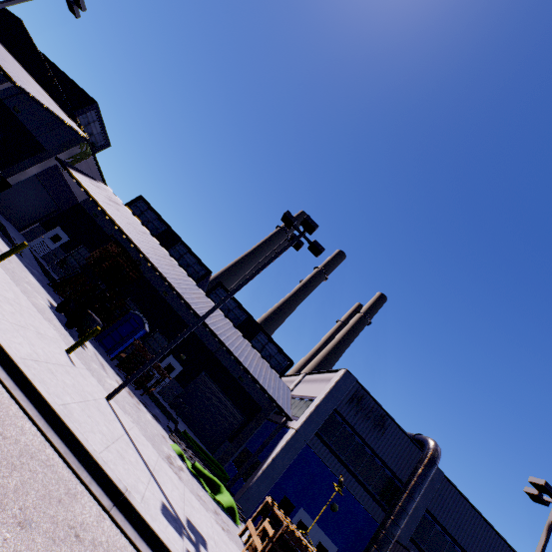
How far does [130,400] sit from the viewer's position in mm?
14826

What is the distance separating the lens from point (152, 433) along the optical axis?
1353 centimetres

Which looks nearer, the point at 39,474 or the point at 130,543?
the point at 39,474

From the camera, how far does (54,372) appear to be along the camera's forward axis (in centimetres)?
790

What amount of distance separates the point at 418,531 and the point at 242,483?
1095cm

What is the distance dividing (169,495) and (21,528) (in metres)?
5.59

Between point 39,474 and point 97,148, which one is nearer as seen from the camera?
point 39,474

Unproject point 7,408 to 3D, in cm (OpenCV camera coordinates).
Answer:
(-456, 225, 541)

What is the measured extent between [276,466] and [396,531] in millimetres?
7409

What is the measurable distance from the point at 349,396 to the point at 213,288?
16471 millimetres

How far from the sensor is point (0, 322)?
285 inches

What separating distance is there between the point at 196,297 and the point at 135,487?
17.7 metres

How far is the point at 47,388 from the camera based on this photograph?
265 inches

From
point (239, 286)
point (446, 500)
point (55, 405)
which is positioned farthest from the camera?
point (446, 500)

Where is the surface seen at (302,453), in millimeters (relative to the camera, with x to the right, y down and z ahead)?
(1569, 10457, 18926)

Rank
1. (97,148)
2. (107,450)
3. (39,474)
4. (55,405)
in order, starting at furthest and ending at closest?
(97,148) → (107,450) → (55,405) → (39,474)

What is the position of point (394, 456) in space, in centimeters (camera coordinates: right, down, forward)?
(745, 1136, 2027)

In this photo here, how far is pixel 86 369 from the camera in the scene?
11089mm

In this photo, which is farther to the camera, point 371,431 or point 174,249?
point 174,249

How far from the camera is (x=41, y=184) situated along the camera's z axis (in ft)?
77.0

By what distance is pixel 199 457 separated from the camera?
59.8 feet

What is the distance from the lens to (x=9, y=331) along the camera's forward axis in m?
7.32

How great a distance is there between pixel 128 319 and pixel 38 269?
25.2 ft
